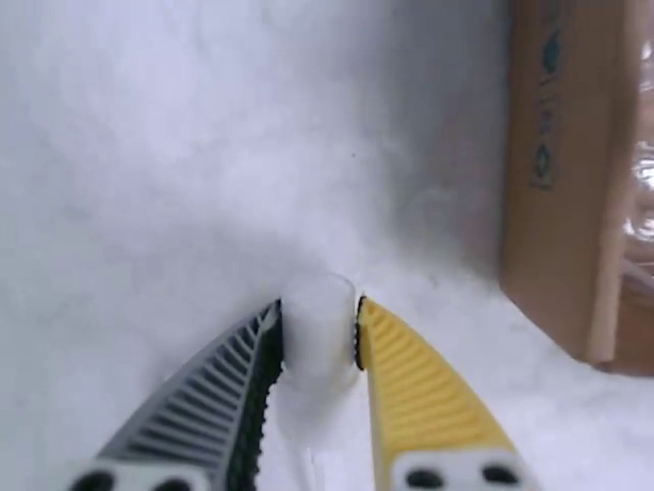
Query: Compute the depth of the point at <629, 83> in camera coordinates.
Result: 2.8 inches
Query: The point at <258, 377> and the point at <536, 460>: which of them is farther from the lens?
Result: The point at <536, 460>
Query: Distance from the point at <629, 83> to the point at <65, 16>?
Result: 5.4 inches
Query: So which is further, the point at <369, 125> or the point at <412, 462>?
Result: The point at <369, 125>
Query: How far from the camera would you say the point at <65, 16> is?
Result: 5.0 inches
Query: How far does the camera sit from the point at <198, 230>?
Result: 5.4 inches
